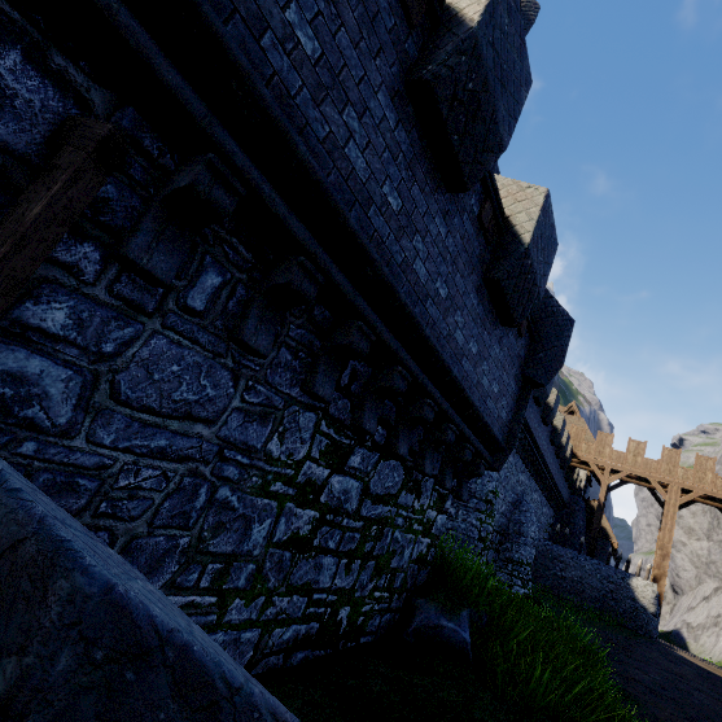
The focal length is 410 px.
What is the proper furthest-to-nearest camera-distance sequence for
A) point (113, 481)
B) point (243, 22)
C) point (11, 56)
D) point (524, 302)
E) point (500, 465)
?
1. point (500, 465)
2. point (524, 302)
3. point (113, 481)
4. point (243, 22)
5. point (11, 56)

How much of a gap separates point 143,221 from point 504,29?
4.10 metres

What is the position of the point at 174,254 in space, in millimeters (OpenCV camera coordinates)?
(-1222, -699, 2751)

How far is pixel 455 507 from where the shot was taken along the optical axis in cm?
1507

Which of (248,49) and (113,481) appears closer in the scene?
(248,49)

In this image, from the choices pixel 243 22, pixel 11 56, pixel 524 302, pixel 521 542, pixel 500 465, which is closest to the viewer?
pixel 11 56

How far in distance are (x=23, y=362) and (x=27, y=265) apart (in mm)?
550

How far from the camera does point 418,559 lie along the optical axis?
7067mm

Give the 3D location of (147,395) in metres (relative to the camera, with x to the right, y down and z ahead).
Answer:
(-1.47, 0.24, 2.91)

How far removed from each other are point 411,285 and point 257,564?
3213 millimetres

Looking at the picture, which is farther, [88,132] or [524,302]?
[524,302]

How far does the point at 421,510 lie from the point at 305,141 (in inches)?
227

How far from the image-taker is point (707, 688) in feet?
55.6

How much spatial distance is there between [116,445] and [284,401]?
1475 millimetres

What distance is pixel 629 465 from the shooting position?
29.6 metres

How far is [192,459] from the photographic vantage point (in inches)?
129

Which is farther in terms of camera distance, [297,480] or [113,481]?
[297,480]

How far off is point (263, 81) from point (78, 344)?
6.61 ft

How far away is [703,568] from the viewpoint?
52404mm

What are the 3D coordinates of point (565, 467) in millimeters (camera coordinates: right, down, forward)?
(15612, 8085, 31235)

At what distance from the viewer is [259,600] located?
4.16m

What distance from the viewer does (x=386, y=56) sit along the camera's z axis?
3.57 meters

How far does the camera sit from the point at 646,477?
2875 cm
